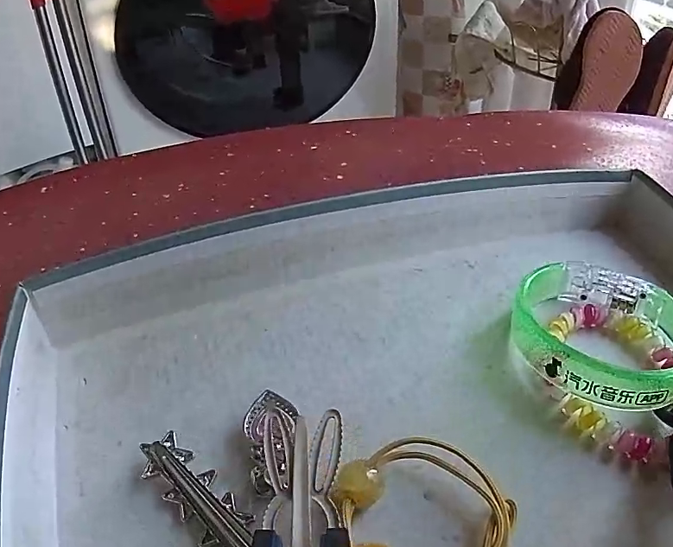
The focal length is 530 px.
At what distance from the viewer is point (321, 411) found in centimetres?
16.6

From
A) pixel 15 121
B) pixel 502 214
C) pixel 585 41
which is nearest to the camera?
pixel 502 214

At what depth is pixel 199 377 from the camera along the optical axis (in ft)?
0.588

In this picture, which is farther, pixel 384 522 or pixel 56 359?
pixel 56 359

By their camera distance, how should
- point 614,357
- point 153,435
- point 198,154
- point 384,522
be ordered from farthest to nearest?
point 198,154 → point 614,357 → point 153,435 → point 384,522

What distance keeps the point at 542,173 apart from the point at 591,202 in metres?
0.037

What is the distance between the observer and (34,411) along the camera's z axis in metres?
0.154

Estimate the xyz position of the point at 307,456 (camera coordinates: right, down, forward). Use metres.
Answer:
(-0.008, 0.052, 0.145)

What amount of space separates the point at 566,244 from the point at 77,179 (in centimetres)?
28.9

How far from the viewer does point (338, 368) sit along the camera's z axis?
18.1 centimetres

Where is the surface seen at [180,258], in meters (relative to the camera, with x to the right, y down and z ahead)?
(-0.058, -0.007, 0.194)

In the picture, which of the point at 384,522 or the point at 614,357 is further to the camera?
the point at 614,357

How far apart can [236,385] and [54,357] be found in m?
0.076

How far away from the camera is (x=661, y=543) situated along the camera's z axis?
12.6cm

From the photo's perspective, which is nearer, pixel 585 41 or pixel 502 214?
pixel 502 214

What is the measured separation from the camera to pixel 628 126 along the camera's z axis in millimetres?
385

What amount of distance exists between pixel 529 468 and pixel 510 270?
0.322 feet

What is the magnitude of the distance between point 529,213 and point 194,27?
87.6cm

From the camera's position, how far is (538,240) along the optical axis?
24.2 centimetres

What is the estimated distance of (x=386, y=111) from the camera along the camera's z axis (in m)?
1.189

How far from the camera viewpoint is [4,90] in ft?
2.818

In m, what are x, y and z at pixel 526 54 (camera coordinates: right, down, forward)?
(0.321, -0.393, 0.826)

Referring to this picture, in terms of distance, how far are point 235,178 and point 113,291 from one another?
129 millimetres
